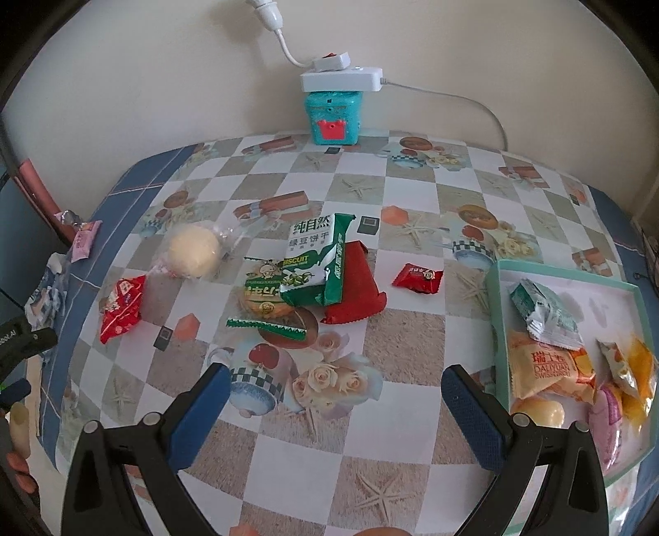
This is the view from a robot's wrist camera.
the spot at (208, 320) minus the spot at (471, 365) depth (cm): 4.1
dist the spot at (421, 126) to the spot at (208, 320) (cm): 43.2
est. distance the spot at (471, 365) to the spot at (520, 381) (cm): 4.7
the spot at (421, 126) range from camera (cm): 35.2
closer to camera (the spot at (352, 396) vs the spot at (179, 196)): spot at (352, 396)
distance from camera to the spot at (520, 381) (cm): 13.9
